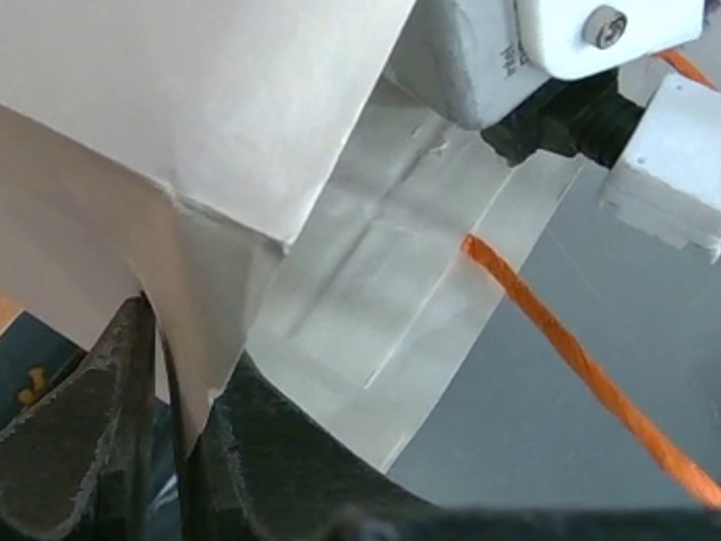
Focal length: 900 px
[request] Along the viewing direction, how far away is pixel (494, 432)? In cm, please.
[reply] 49.8
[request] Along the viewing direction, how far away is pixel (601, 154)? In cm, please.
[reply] 14.0
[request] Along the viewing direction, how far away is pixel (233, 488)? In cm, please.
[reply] 7.6
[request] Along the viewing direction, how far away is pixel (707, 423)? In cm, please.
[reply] 61.4
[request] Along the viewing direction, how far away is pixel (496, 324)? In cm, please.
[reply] 49.3
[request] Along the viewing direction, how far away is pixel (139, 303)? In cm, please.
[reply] 12.9
